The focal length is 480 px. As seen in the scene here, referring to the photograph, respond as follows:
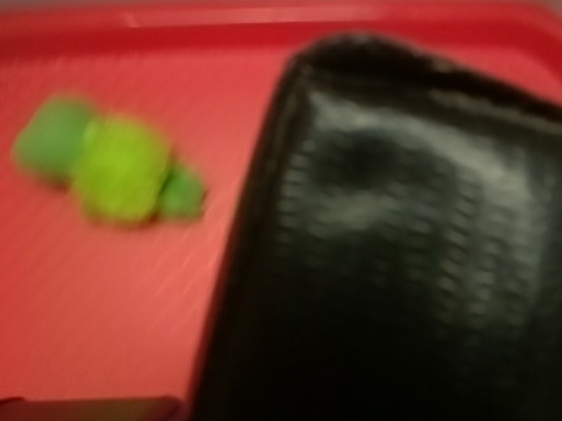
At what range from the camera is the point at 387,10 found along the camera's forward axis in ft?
0.762

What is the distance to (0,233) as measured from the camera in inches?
8.69

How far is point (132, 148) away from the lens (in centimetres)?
20.1

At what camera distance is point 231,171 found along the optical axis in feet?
0.746

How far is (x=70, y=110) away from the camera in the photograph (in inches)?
8.17

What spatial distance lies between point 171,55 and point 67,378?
159 mm

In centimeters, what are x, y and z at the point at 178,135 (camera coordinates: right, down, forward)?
(-4.8, -3.6, 23.0)

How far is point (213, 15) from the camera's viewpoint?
0.770 ft

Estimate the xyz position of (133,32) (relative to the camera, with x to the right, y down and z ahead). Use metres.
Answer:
(-0.070, -0.085, 0.235)

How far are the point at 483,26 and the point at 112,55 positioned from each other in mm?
182

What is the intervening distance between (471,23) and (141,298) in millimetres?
205

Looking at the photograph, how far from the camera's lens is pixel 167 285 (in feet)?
0.713

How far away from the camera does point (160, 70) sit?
0.236 meters

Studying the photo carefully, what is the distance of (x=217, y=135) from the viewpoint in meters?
0.231

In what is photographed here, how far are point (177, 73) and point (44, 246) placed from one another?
0.103 m

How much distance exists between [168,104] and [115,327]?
0.107 m

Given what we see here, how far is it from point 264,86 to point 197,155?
46mm

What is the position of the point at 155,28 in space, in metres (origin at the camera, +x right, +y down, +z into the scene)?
(-0.060, -0.087, 0.235)
